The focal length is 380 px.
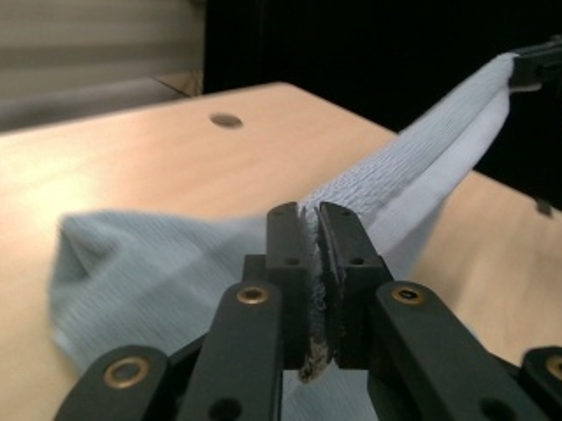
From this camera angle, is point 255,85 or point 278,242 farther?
point 255,85

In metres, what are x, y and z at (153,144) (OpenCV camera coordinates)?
(-0.160, -0.083, 0.473)

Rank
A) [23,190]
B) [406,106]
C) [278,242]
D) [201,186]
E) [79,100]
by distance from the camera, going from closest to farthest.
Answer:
[278,242] < [23,190] < [201,186] < [406,106] < [79,100]

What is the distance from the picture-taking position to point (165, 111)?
1.828 feet

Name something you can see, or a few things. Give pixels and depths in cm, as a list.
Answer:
- cloth (392, 185): 13.0 cm

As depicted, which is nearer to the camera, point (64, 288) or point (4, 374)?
point (4, 374)

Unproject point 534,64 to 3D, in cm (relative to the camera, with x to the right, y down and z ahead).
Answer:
(19.8, -11.5, 29.9)

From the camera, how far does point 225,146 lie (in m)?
0.511

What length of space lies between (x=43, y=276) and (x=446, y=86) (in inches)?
47.00

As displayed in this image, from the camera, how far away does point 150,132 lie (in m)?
0.496

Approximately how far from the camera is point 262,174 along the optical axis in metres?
0.473

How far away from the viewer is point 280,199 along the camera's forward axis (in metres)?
0.437

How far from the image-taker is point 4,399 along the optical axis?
0.211 metres

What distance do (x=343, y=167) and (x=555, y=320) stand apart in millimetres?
295

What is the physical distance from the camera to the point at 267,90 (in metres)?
0.728

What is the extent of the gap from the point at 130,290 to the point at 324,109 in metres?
0.540

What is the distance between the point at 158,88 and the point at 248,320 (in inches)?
93.52

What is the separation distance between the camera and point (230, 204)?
0.409 meters
